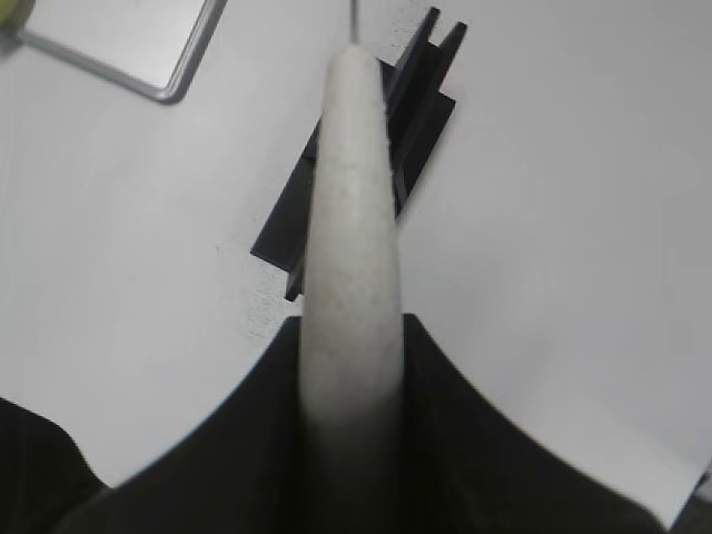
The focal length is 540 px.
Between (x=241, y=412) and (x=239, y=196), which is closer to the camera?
(x=241, y=412)

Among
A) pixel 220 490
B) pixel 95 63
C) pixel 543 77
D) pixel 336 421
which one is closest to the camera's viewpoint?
pixel 220 490

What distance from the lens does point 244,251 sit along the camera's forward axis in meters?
0.37

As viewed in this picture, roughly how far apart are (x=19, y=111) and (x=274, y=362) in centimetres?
34.5

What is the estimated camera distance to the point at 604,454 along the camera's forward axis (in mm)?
408

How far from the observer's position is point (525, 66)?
0.38 metres

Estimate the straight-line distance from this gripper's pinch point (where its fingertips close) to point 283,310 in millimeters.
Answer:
262

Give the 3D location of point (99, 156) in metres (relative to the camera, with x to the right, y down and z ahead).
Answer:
(-0.169, -0.059, 0.360)

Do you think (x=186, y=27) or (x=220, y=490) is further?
(x=186, y=27)

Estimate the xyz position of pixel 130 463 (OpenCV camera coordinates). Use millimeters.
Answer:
(-155, 148, 375)

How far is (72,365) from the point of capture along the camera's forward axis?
36.6 centimetres

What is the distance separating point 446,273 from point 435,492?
0.32m

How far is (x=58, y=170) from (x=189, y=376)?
0.526 feet

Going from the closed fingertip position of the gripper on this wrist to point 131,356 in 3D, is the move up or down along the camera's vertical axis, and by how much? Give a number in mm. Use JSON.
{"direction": "down", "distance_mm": 49}

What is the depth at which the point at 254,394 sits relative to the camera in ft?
0.28

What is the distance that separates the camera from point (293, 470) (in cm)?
8.7

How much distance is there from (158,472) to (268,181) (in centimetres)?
31.3

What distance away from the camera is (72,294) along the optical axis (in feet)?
1.19

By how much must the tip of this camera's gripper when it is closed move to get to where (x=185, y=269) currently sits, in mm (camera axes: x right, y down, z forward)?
(-116, -10, 248)

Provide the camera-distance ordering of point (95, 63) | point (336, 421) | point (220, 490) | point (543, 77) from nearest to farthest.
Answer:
point (220, 490) → point (336, 421) → point (95, 63) → point (543, 77)

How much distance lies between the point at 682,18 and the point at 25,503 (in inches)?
21.83

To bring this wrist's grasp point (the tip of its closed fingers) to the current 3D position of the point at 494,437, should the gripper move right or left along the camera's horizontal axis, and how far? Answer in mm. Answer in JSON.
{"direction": "right", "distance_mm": 19}

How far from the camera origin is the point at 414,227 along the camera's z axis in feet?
1.25

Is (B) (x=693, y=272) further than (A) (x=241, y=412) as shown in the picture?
Yes

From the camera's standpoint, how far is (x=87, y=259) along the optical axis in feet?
1.19

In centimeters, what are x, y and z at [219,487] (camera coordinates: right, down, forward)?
(-1.6, 2.8, 6.3)

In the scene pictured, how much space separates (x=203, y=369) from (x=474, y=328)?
0.629 feet
